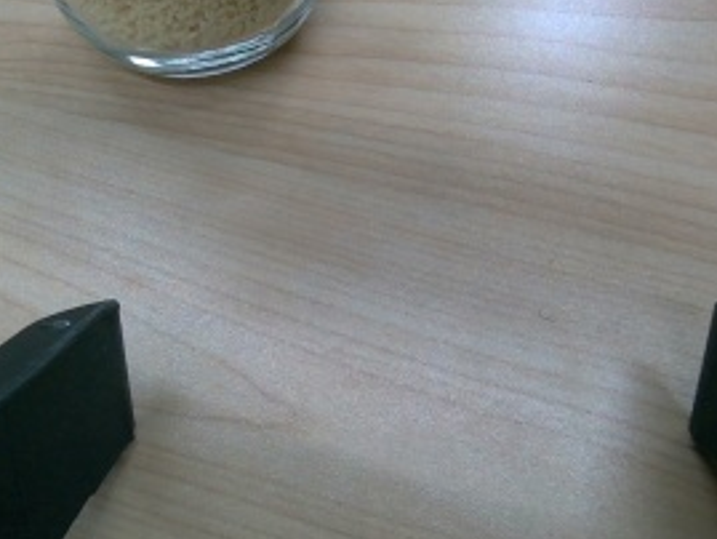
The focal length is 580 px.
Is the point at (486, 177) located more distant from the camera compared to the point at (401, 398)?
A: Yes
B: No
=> A
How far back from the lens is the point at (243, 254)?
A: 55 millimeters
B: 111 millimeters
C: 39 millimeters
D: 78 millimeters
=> B
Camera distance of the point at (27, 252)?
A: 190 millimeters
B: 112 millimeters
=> B
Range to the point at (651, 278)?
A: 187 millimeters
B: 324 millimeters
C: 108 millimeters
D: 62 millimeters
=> C
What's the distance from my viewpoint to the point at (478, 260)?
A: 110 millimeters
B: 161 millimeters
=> A
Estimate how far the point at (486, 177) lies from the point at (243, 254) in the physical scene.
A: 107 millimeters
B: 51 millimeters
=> B
